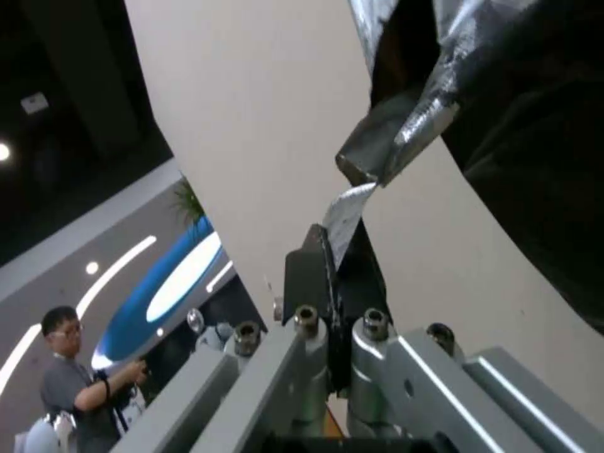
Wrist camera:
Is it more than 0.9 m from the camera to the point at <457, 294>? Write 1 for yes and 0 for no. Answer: 0
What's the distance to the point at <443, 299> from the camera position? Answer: about 0.523 m
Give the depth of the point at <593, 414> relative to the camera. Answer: about 0.396 m
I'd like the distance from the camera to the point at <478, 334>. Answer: about 0.495 m
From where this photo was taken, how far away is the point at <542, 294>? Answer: about 0.379 m
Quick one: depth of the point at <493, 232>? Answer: about 0.393 m
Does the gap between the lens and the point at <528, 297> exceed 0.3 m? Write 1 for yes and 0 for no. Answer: 1
